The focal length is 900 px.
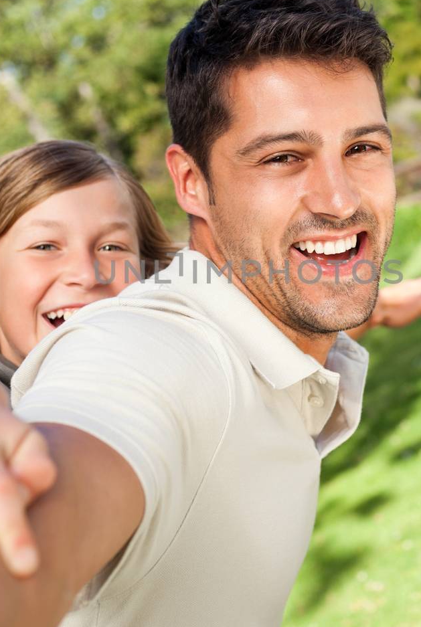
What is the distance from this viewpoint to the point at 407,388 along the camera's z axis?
9.14 metres

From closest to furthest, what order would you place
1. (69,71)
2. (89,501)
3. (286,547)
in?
(89,501) < (286,547) < (69,71)

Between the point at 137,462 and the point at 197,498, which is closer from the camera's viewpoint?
the point at 137,462

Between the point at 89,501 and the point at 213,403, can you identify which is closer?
the point at 89,501

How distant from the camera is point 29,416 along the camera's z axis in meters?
1.10

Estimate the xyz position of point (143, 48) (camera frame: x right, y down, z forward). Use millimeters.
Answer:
(-2202, -8712, 29366)

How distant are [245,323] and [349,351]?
84 cm

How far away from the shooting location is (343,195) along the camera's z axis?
1.92 meters

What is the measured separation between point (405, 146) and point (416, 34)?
1559 centimetres

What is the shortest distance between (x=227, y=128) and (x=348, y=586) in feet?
14.6

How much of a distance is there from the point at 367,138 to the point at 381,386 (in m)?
7.90

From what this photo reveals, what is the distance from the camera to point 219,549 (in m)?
1.47

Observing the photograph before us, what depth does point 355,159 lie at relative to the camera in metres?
2.01

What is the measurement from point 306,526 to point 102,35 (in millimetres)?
32717

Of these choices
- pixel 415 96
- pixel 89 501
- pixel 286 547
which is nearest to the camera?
pixel 89 501

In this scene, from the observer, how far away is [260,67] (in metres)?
1.94

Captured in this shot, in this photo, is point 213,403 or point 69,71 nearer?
point 213,403

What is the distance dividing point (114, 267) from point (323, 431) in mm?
864

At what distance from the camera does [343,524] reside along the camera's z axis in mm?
6721

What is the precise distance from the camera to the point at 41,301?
2.72 metres

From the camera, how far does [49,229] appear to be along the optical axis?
2.73m

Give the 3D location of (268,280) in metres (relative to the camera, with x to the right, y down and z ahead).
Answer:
(0.13, -0.07, 1.95)

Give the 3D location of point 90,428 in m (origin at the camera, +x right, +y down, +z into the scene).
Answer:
(-0.14, 0.14, 1.10)
